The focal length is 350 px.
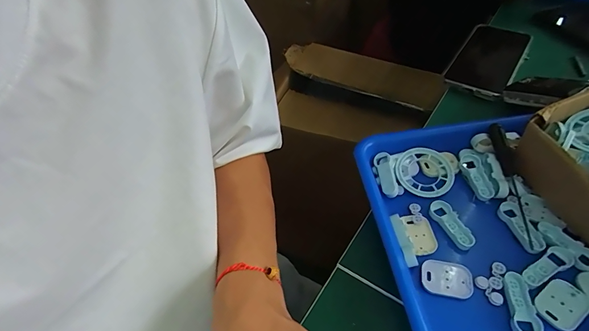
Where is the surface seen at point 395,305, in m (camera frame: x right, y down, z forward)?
(0.085, 0.119, 0.299)

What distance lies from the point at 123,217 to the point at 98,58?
0.306ft

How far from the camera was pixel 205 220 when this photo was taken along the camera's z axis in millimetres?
251

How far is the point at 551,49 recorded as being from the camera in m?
0.52

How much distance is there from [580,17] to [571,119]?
0.38 m

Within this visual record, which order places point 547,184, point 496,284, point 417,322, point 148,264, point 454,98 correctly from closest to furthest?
point 148,264, point 417,322, point 496,284, point 547,184, point 454,98

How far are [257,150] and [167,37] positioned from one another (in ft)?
0.47

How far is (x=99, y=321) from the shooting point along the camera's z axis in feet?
0.74

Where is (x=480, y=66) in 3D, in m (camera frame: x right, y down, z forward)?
(0.475, -0.253, 0.921)

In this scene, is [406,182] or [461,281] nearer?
[461,281]

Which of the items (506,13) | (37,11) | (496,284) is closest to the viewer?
(37,11)

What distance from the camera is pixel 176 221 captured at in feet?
0.78

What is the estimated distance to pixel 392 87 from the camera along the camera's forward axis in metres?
0.80

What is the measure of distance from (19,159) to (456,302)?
31.9 centimetres

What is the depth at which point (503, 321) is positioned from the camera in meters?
0.28

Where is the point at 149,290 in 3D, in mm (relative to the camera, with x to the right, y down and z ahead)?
(-103, 89, 242)

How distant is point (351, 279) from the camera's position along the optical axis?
0.32m

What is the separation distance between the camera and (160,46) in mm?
206

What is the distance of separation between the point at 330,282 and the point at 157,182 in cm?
18.6

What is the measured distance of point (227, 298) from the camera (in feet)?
0.75

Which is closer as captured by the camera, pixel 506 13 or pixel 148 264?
pixel 148 264

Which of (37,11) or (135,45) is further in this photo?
(135,45)

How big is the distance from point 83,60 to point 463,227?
32.6 cm
